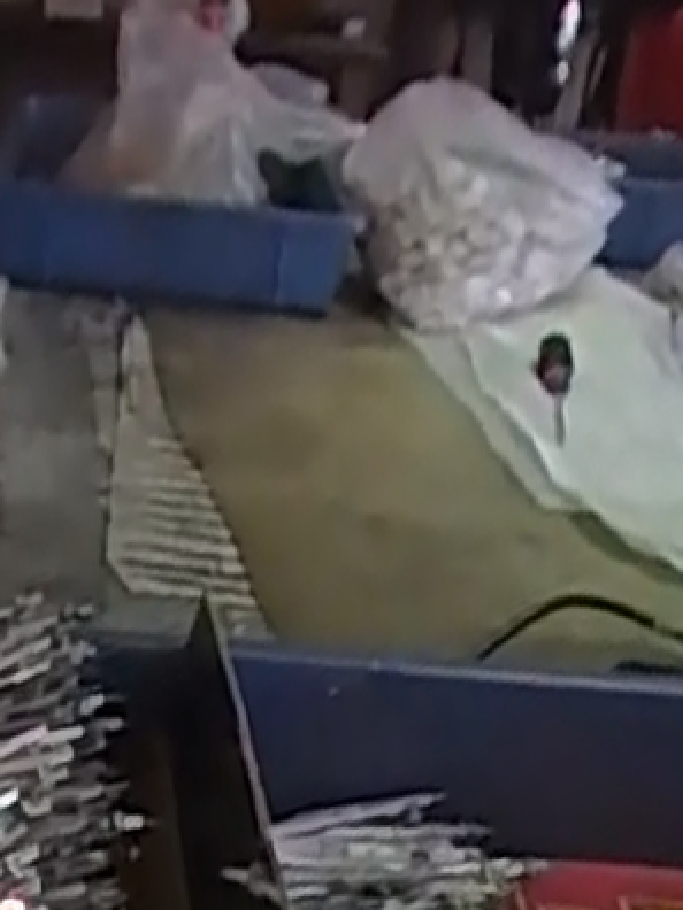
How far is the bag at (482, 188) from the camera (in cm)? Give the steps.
Endpoints: (342, 174), (620, 174)
Actual span ≈ 21.2 cm
Apparent span = 620 - 342 = 278 px
Focal length ≈ 1670 px
Distance from the camera = focal length · actual span / apparent span = 1670 · 21.2 / 278 = 127.4 cm
